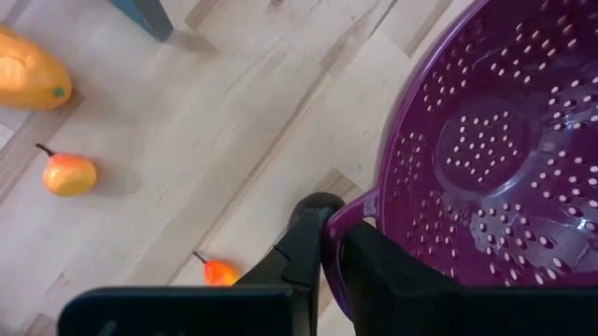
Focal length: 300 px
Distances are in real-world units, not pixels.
Going straight from the spot at (x=483, y=195) to the spot at (x=462, y=62) covers six centimetres.
Measured in 3D, the distance from the spot at (x=277, y=103) to the spot at (x=454, y=259) is nineteen centimetres.
Measured from the camera, the spot at (x=454, y=259) is thirteen centimetres away.
A straight line from the spot at (x=220, y=137) to the spot at (x=141, y=46) would be nine centimetres long.
